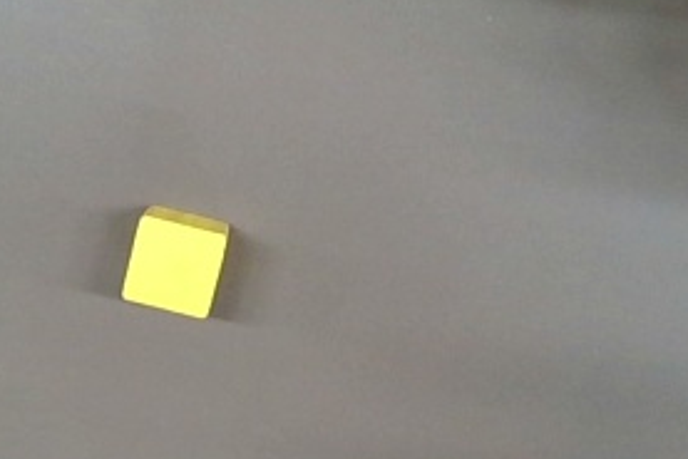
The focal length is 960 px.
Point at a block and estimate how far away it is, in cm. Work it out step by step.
Position in the image: (172, 261)
Endpoints: (164, 309), (187, 215)
Size in the image = sqrt((187 - 164)**2 + (309 - 215)**2) = 97 px
Actual size ~ 5.4 cm
Distance = focal length * actual size / size in the image = 960 * 5.4 / 97 = 53.4 cm
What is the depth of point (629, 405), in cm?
59.1
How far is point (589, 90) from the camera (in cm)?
55.9
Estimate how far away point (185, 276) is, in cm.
53.6
